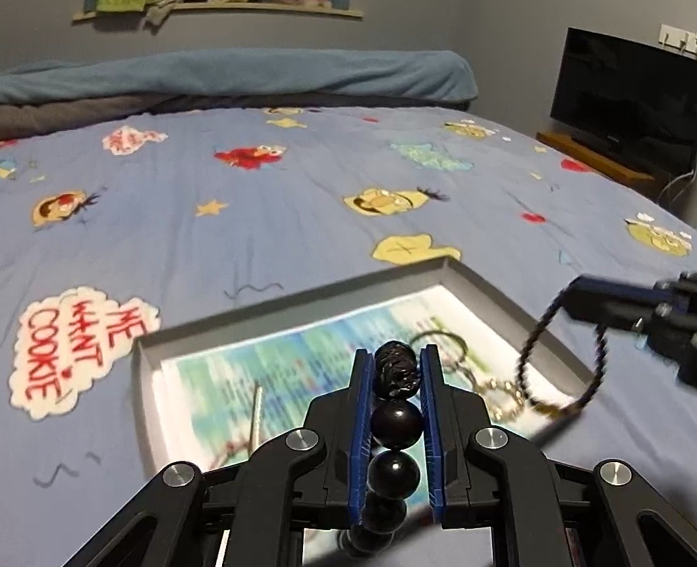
Along the camera's viewing axis, the surface at (x=153, y=373) is 0.284 metres out.
The surface at (x=659, y=275) lies at roughly 0.439 metres from the camera.
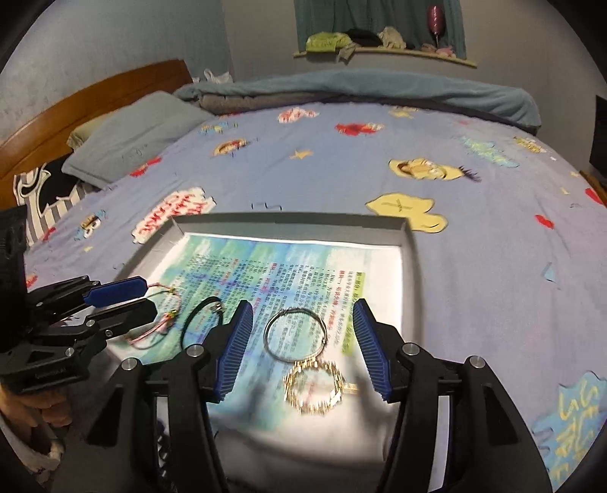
Along the camera's viewing axis, the surface at (x=226, y=264) is 0.244 metres out.
The surface at (x=456, y=231) lies at roughly 0.217 metres from the camera.
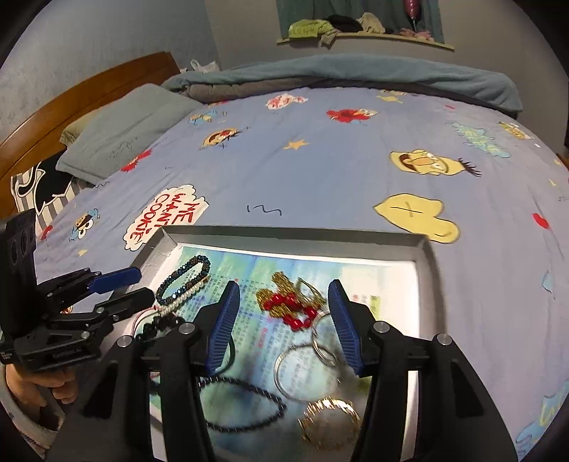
Along the camera's viewing axis, the surface at (x=346, y=132) is 0.402 metres out.
The surface at (x=132, y=226) lies at roughly 0.323 metres from the camera.
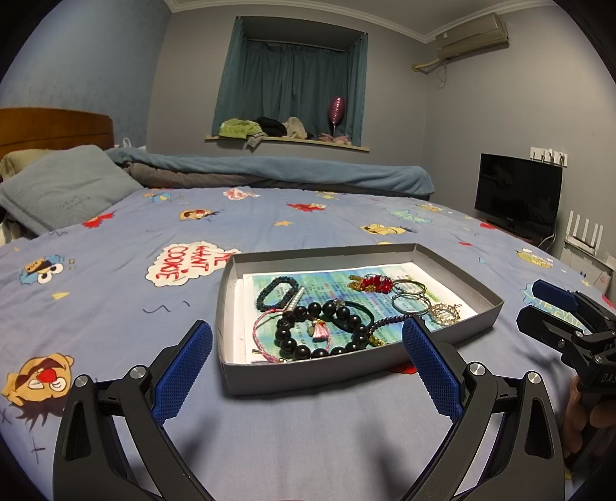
Along the camera's viewing axis, the surface at (x=154, y=301) is 0.229 metres out.
The surface at (x=297, y=57) lies at roughly 2.186 metres from the camera.
